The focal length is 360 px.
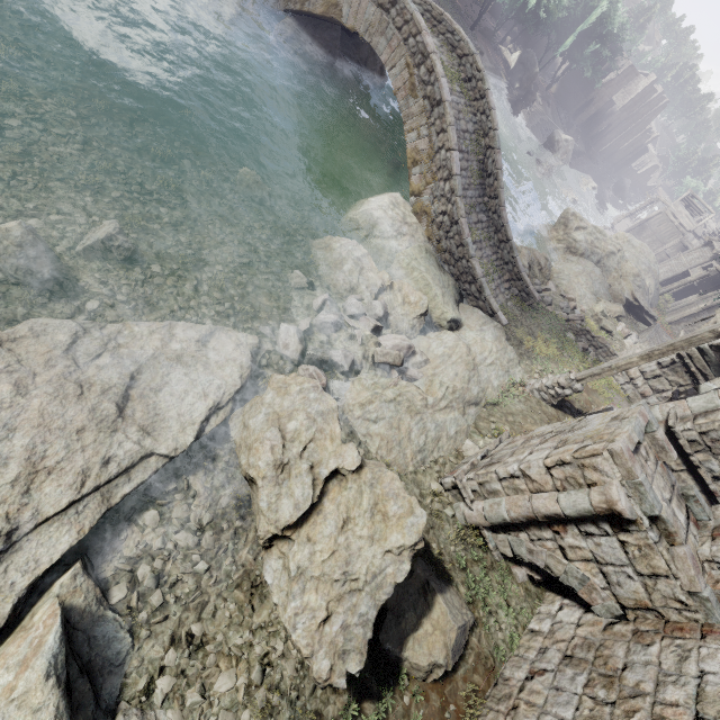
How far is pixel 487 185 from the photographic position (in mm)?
15141

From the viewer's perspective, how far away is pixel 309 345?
8.88m

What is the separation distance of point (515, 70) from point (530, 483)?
55631 mm

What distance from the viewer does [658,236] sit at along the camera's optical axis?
54.8m

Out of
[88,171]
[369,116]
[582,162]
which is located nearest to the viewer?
[88,171]

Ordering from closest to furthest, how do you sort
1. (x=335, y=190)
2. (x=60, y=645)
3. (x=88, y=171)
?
(x=60, y=645) → (x=88, y=171) → (x=335, y=190)

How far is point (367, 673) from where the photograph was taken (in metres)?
5.27

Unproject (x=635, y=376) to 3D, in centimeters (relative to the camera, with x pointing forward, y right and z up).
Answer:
(1423, 1087, -64)

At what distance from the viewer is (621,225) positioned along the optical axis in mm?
58000

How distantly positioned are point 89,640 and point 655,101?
328 ft

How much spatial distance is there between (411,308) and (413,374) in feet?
7.54

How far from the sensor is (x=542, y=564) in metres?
6.57

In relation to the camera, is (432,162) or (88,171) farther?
(432,162)

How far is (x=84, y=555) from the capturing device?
462 cm

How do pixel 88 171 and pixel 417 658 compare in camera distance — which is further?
pixel 88 171

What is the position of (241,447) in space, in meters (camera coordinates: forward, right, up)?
(5.79, -1.91, -1.40)

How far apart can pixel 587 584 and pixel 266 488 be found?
18.4 feet

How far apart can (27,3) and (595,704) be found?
18.7 metres

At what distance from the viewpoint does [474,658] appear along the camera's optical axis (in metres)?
5.90

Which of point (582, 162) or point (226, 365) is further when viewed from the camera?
point (582, 162)

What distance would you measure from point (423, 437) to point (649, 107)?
309 feet

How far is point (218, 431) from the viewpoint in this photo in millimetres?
6484

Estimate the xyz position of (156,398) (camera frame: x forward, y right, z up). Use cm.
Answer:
(594, -335, -64)
